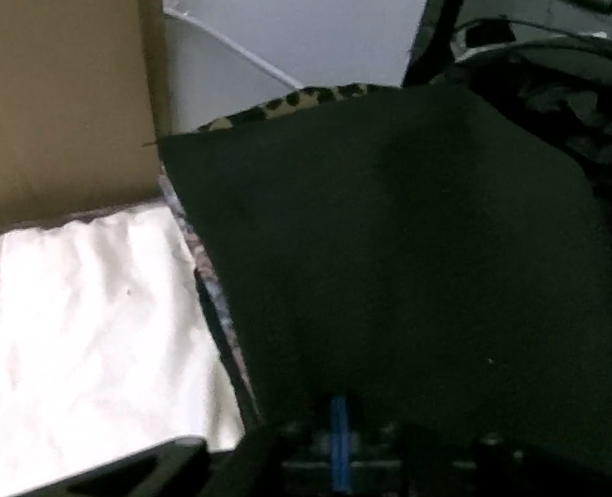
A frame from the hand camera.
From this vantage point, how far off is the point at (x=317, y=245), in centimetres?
Looks like 20.4 cm.

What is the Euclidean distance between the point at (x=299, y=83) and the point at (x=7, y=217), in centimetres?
Looks like 26.9 cm.

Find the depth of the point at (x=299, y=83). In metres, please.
It's about 0.344 m away.

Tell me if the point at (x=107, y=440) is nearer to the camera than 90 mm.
nope

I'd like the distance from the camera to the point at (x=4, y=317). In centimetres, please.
The camera is 26.3 cm from the point at (x=4, y=317).

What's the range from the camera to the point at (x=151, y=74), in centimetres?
Looks like 28.3 cm.

